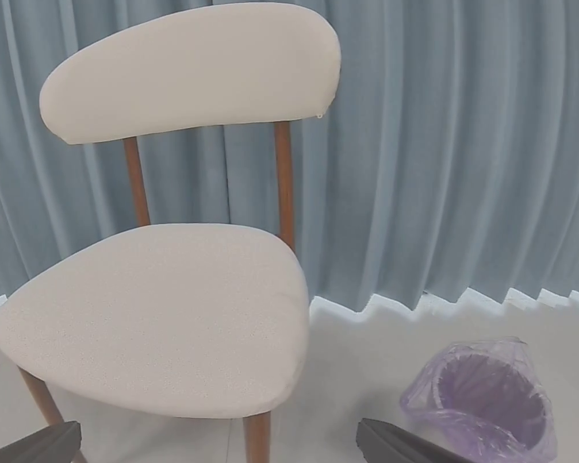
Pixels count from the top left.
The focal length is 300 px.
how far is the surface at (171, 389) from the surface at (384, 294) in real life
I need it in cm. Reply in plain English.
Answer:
94.1 centimeters or so.
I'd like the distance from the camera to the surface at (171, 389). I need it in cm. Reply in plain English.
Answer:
20.6 centimeters, roughly.
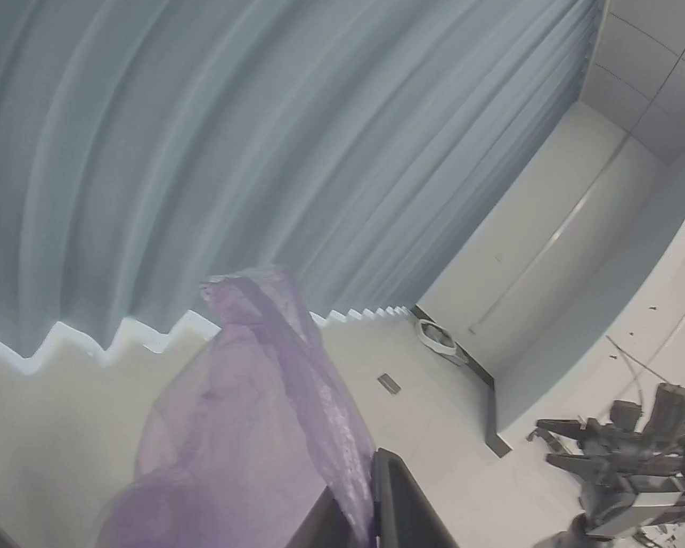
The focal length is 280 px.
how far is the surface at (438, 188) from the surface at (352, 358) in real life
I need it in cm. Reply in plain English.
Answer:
94.7 centimeters or so.
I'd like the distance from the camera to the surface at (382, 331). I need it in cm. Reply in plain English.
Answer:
175.4 centimeters, roughly.
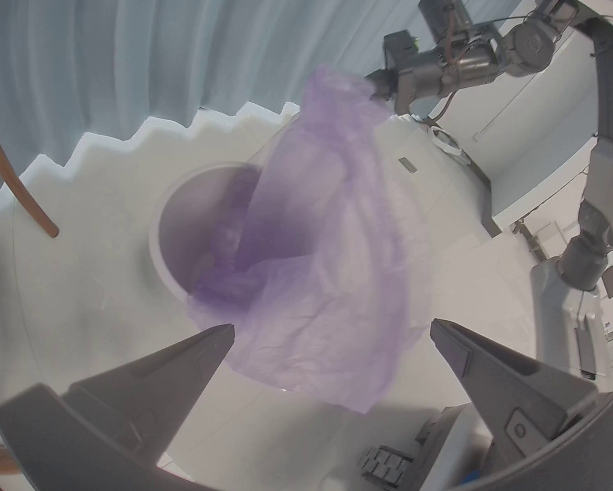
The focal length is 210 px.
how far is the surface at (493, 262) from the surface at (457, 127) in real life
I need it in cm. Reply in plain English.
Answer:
163.3 centimeters or so.
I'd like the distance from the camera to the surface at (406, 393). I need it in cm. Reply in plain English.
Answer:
46.7 centimeters, roughly.
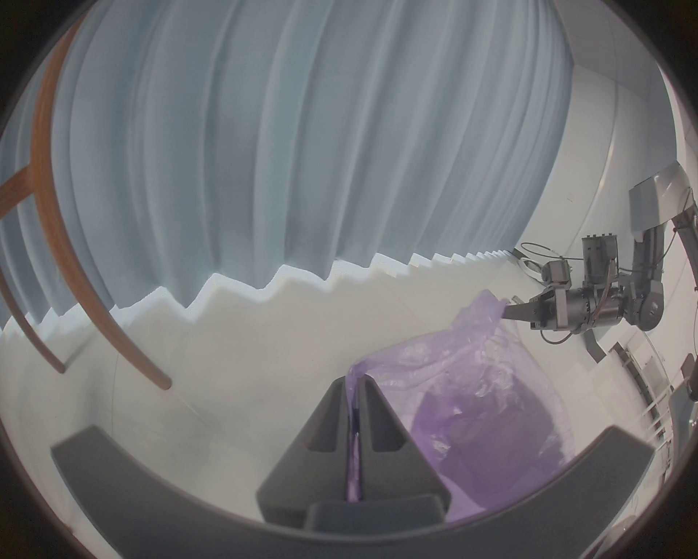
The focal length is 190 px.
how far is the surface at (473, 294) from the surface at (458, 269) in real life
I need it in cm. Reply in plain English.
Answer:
22.5 centimeters or so.
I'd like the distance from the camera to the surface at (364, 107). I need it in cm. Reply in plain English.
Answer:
31.3 centimeters, roughly.
